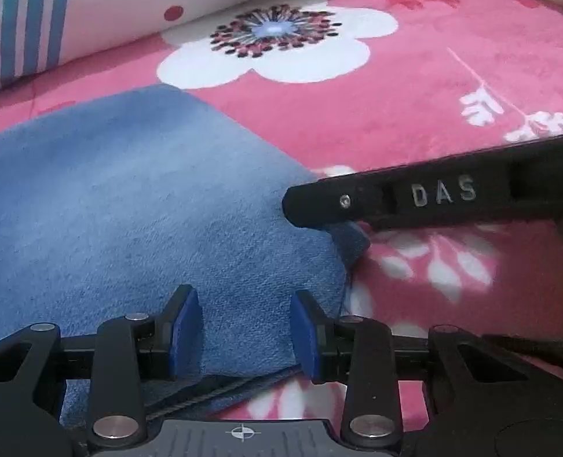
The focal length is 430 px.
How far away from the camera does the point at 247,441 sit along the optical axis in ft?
0.205

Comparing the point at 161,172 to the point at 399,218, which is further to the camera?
the point at 161,172

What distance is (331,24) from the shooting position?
40.9 cm

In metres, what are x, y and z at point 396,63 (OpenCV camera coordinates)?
(0.096, -0.133, 0.330)

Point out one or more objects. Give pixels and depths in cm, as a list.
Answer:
- folded blue denim garment [81, 213]: 18.0 cm

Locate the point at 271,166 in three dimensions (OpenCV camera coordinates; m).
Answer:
(-0.005, -0.031, 0.217)

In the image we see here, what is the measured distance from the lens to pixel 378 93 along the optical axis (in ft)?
0.988

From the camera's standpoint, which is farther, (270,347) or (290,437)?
(270,347)

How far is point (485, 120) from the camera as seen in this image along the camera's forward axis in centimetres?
26.0

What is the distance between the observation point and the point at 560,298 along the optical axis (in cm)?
16.8

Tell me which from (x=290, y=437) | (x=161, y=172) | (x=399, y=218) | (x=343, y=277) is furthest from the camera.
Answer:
(x=161, y=172)

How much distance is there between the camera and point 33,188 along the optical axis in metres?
0.187

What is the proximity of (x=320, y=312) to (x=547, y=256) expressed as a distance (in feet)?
0.438

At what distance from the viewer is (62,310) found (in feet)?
0.479

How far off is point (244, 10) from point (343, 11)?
0.375ft

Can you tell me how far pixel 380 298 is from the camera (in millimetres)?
186

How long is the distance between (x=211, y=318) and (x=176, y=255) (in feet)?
0.100

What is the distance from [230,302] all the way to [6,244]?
101 millimetres
